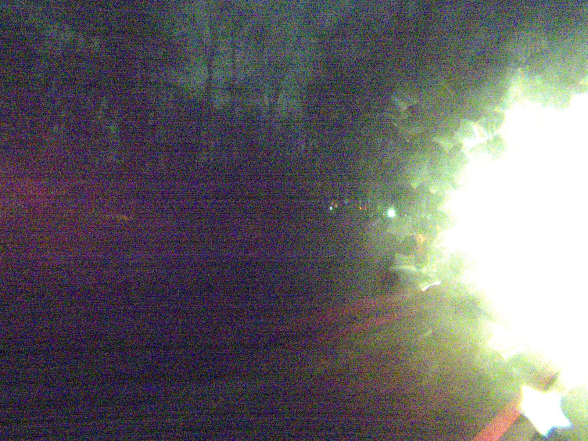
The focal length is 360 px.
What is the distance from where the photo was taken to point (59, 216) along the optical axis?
3862 millimetres

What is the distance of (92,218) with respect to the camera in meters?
3.76

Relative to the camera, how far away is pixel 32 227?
358cm

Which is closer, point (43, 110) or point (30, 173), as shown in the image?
point (30, 173)

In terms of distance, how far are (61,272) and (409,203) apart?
11263 millimetres

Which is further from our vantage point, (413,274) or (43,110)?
(413,274)

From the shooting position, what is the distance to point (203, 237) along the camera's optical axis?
658 cm

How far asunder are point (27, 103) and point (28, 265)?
2.09m

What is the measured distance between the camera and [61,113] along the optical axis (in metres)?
4.56

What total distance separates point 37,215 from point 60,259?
1.71ft

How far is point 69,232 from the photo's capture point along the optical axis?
13.1 ft

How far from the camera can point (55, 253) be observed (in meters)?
3.86

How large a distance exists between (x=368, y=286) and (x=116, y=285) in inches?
488

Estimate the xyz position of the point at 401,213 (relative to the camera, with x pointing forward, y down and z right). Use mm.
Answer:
(12048, -215, 3535)

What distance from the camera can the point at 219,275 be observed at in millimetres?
8597

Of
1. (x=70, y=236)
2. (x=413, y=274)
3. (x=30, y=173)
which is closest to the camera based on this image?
(x=30, y=173)

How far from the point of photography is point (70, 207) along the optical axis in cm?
406

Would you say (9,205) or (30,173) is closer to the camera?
(9,205)

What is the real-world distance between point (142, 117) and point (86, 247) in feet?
5.79

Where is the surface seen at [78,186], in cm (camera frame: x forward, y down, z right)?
(412, -38, -248)

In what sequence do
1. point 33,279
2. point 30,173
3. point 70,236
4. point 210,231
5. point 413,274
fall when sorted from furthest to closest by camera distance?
point 413,274, point 210,231, point 70,236, point 30,173, point 33,279

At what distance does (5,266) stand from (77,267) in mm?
619

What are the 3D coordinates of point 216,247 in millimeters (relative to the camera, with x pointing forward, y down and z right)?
(6820, 485, -1449)
